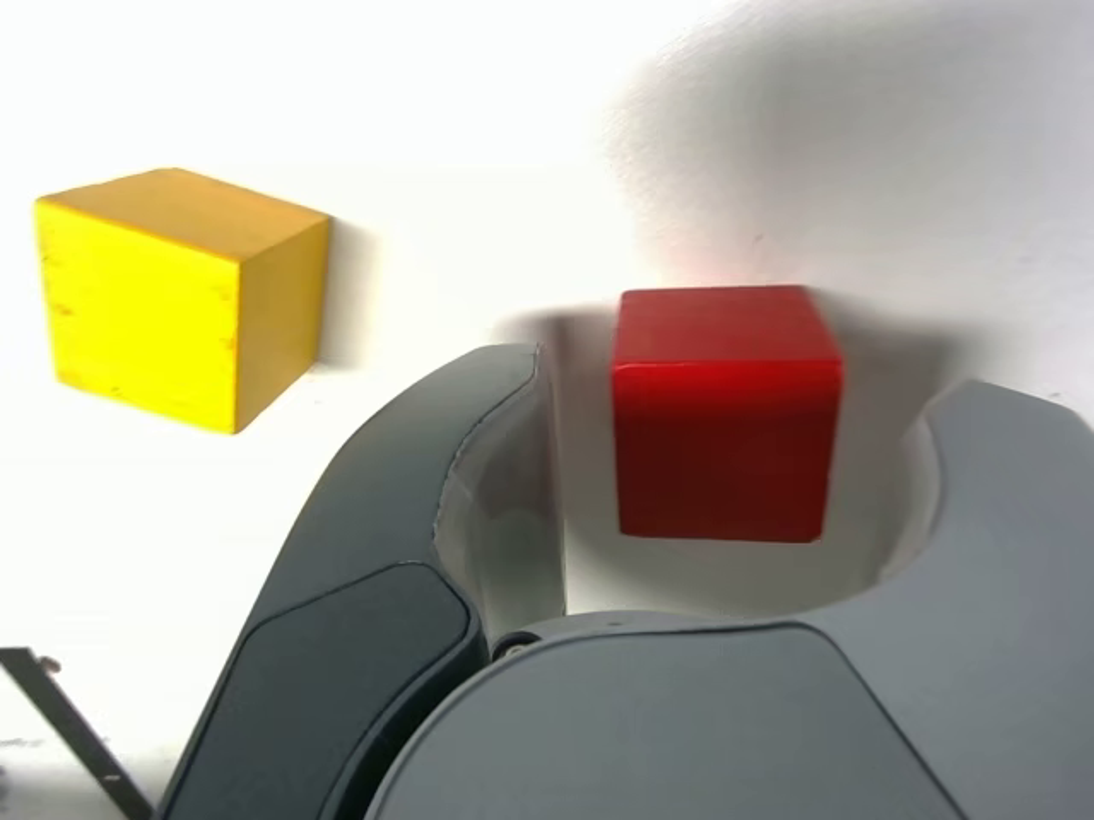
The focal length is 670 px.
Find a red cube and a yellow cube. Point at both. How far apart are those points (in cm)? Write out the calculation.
Red cube: pixel (727, 374), depth ≈ 11.0 cm
Yellow cube: pixel (183, 277), depth ≈ 12.5 cm
Difference in the image plane ≈ 10.0 cm
Depth difference = 12.5 - 11.0 = 1.5 cm
Distance = √(difference in the image plane² + depth difference²) = √(10.0² + 1.5²) = 10.1 cm
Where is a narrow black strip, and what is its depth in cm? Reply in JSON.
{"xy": [31, 679], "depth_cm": 26.8}
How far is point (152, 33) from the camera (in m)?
0.142
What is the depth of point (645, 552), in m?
0.190
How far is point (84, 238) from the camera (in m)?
0.124
